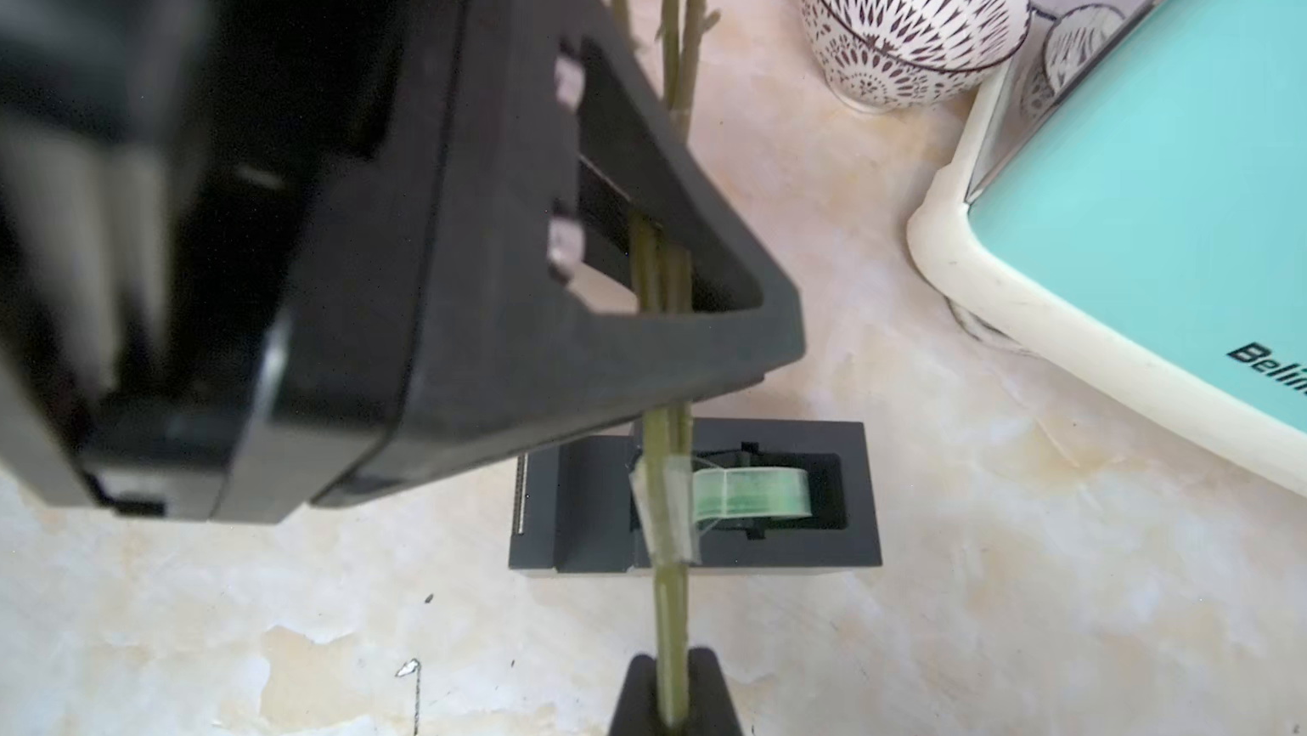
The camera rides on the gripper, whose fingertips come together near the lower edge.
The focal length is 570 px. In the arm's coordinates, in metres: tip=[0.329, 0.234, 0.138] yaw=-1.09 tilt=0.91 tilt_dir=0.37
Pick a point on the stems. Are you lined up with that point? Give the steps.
Stems: pixel (661, 268)
Going straight down, the gripper lands at: (632, 668)
Offset right in the image ≈ -0.006 m (measured in the arm's xy plane; from this camera angle, the point appears right of the landing spot)
Offset up in the image ≈ 0.063 m
Image right, in the arm's axes = (cos(yaw), sin(yaw)) = (cos(-1.09), sin(-1.09)) = (0.462, -0.887)
Image up, in the arm's axes = (-sin(yaw), cos(yaw)) = (0.887, 0.462)
Move = offset right × image right + offset up × image up = -0.006 × (0.462, -0.887) + 0.063 × (0.887, 0.462) = (0.053, 0.034) m
Target = tip + move = (0.329, 0.234) + (0.053, 0.034) = (0.382, 0.268) m
Length of the move = √(0.053² + 0.034²) = 0.063 m
Lined up (within 0.02 m)? 0.063 ≥ 0.02, so no
